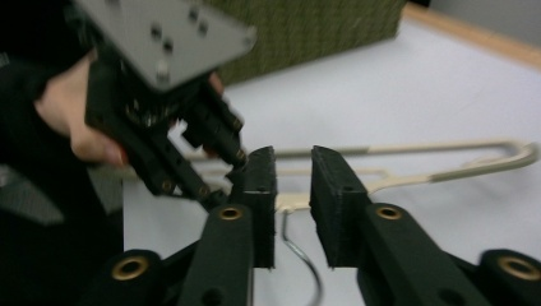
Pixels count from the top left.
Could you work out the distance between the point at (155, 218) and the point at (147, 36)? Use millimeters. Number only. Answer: 170
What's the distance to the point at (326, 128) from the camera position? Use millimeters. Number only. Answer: 306
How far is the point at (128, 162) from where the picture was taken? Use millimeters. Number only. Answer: 159
